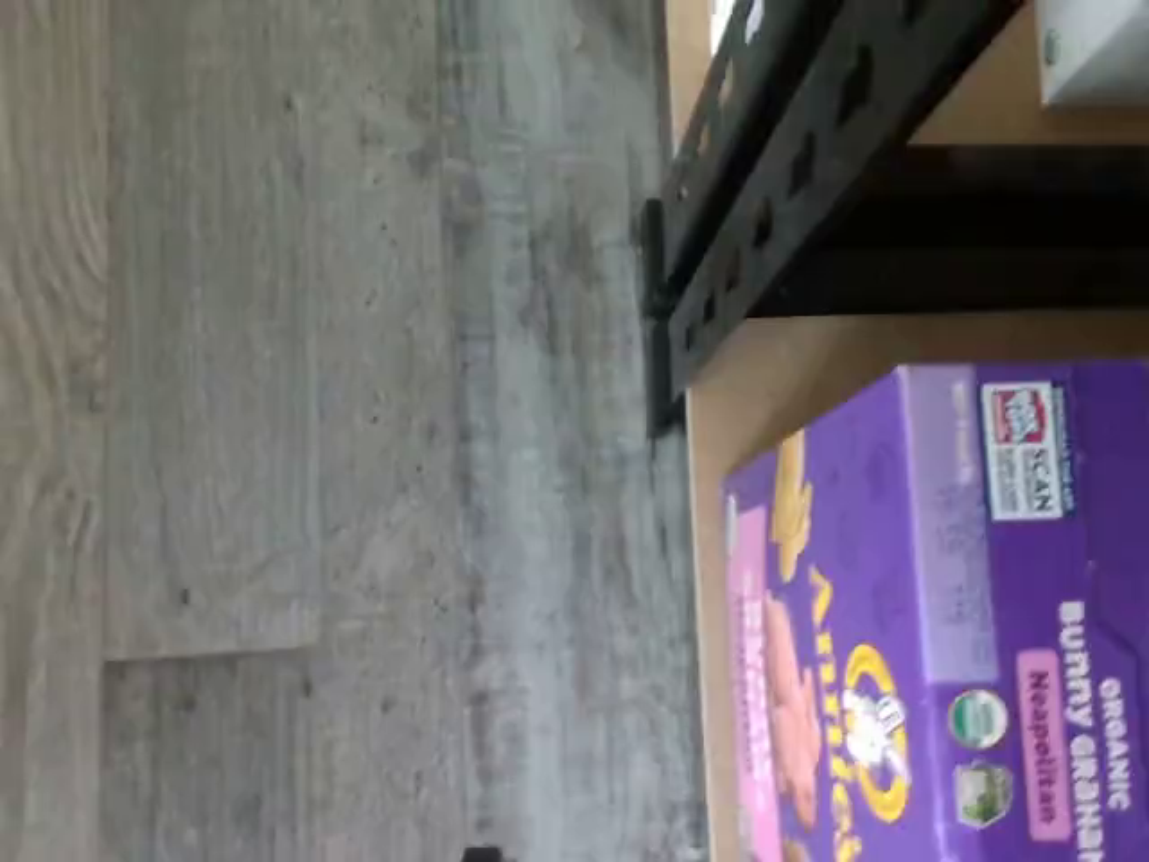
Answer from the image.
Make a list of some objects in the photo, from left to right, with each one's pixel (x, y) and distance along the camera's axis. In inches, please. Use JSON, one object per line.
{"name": "black metal shelf", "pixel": [792, 187], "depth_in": 9.9}
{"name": "purple cracker box", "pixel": [938, 584], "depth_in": 7.6}

